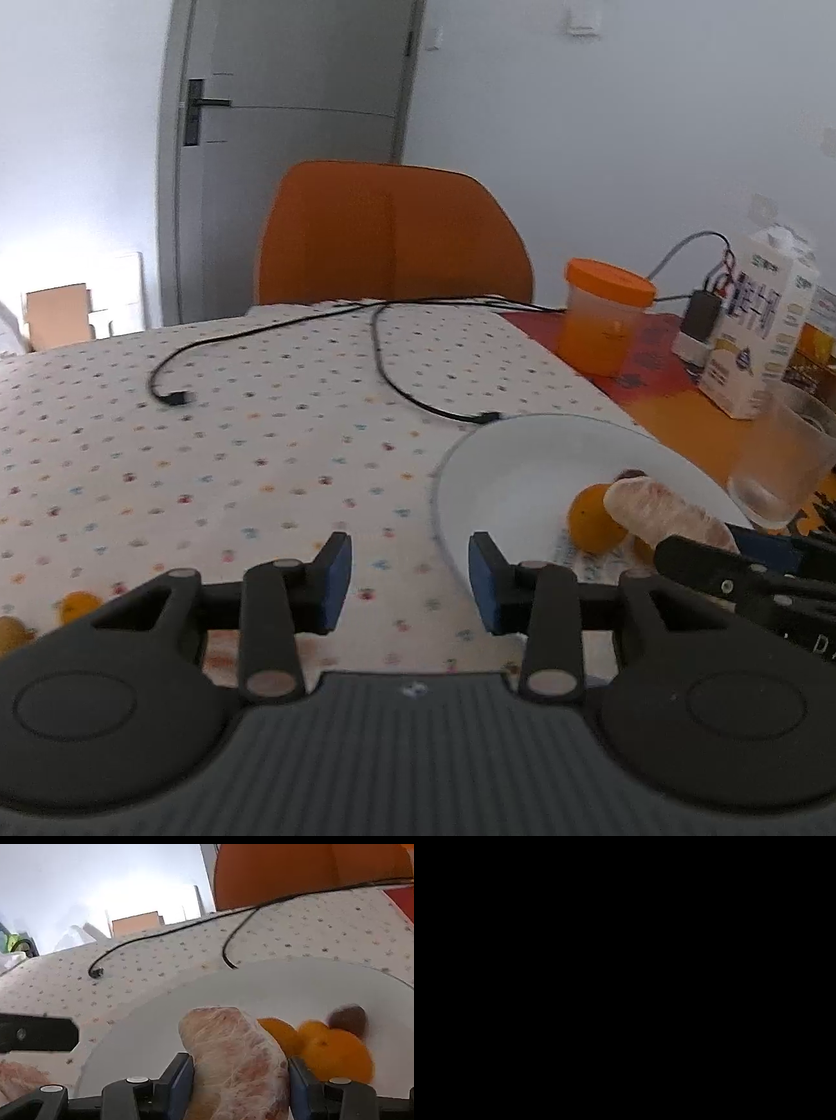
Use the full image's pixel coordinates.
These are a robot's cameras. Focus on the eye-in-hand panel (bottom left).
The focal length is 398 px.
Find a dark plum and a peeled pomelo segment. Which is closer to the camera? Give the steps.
Dark plum: pixel (347, 1017), depth ~ 23.2 cm
Peeled pomelo segment: pixel (233, 1085), depth ~ 12.0 cm
Depths: 12.0 < 23.2
Closer to the camera: peeled pomelo segment
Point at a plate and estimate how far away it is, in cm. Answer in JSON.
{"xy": [400, 1010], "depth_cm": 21.8}
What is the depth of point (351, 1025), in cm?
23.0
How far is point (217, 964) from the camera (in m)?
0.417
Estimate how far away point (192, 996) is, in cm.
28.9
